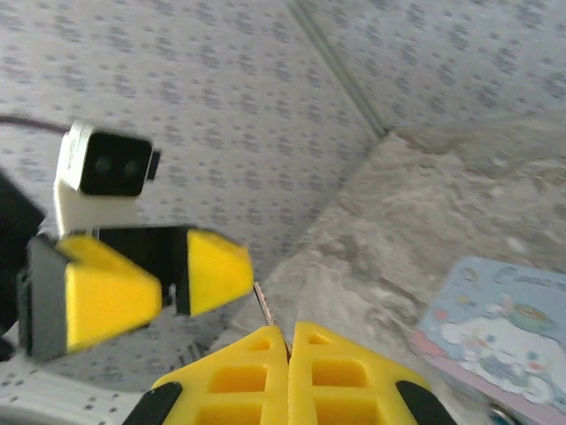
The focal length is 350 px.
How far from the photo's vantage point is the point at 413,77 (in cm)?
70.2

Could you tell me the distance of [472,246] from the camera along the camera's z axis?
19.05 inches

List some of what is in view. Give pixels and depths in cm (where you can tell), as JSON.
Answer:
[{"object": "thin key", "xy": [264, 310]}, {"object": "tin", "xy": [494, 331], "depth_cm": 31.5}]

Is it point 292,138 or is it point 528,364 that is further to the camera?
point 292,138

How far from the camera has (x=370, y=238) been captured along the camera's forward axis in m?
0.645

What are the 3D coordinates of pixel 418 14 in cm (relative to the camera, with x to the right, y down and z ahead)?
(23.1, -34.0, 59.0)

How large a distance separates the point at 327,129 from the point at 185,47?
0.372 metres

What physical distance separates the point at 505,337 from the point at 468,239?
8.48 inches

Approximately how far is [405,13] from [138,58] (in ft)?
1.653

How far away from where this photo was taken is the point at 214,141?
0.747 m

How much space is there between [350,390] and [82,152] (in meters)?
0.175

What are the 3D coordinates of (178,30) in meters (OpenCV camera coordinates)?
(-0.214, -0.363, 0.686)

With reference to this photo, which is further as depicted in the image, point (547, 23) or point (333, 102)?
point (333, 102)

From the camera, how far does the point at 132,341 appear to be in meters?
0.730

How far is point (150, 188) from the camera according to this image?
2.314ft

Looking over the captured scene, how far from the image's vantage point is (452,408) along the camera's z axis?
1.192 ft

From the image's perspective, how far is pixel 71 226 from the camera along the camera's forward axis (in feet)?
0.596

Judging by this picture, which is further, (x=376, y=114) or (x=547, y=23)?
(x=376, y=114)
